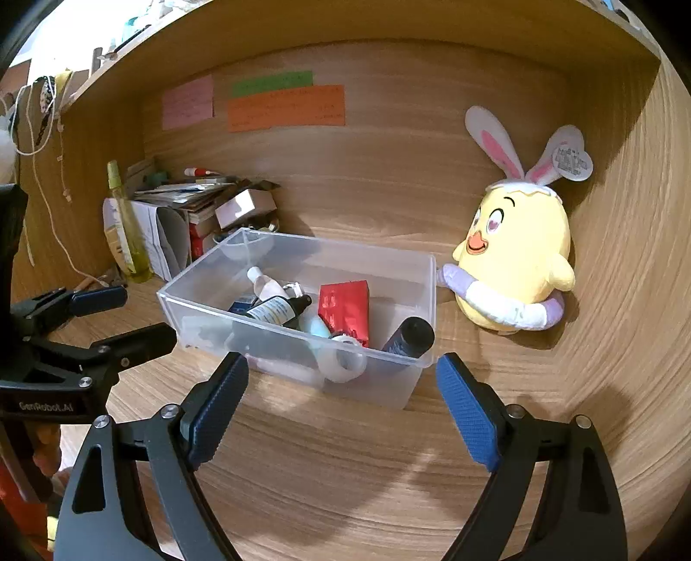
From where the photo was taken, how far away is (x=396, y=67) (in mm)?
264

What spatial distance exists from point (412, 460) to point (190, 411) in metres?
0.178

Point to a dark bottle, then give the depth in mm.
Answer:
[277, 311], 242 mm

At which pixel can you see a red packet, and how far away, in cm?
(343,309), 28.8 cm

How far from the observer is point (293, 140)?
36.3 centimetres

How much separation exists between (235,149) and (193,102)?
146 mm

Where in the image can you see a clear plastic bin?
(432, 302)

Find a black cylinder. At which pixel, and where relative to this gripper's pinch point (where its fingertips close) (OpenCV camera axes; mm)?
[410,337], offset (45, -3, 40)

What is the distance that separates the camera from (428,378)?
9.55 inches

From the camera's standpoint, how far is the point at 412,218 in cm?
38.2

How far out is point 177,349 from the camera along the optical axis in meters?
0.265

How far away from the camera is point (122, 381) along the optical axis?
21.4 cm

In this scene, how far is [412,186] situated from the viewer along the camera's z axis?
1.166ft

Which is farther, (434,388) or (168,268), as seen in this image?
(168,268)

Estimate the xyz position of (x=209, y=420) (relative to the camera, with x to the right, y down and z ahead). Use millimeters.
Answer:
(-43, 44, 71)

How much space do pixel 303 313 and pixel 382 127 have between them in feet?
0.887

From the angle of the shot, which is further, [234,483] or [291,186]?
[291,186]

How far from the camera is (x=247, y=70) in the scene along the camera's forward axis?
1.006ft

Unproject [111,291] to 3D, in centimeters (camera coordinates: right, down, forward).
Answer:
(-19.0, 0.4, 16.1)

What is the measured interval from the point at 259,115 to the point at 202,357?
36.6 cm

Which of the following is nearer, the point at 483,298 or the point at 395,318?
the point at 483,298
